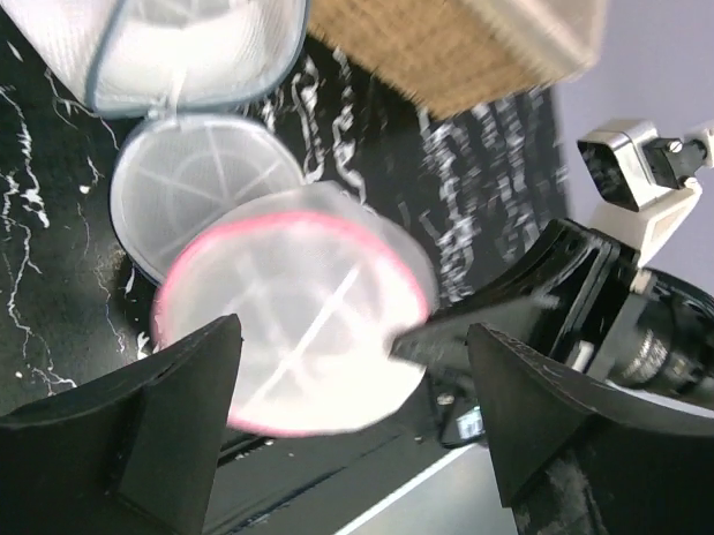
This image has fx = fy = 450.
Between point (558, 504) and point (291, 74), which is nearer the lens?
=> Point (558, 504).
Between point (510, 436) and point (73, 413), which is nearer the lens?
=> Point (73, 413).
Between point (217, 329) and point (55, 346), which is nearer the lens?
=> Point (217, 329).
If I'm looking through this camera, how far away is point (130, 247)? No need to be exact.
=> Approximately 327 mm.
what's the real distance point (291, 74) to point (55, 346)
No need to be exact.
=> Approximately 294 mm.
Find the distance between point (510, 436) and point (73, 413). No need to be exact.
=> Approximately 92 mm.
